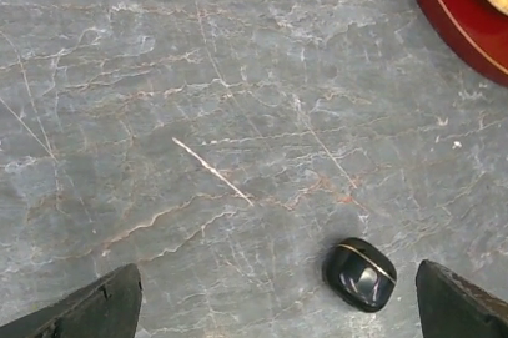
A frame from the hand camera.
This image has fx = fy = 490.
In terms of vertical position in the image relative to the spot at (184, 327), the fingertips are further up.
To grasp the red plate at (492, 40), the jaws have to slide right.
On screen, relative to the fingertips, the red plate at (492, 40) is higher.
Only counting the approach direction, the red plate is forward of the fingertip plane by 36 cm.
